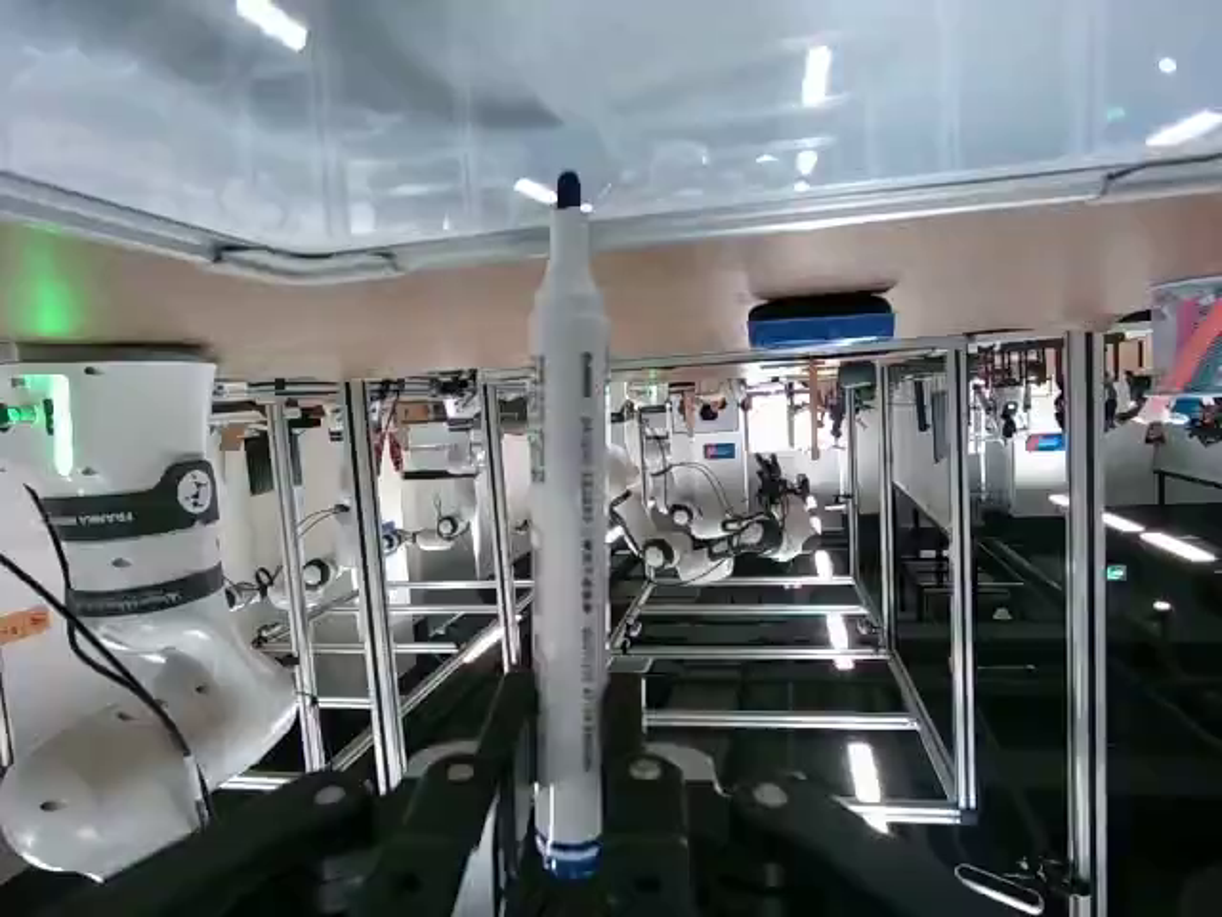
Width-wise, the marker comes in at 13mm.
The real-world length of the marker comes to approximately 131mm.
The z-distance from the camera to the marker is 128mm.
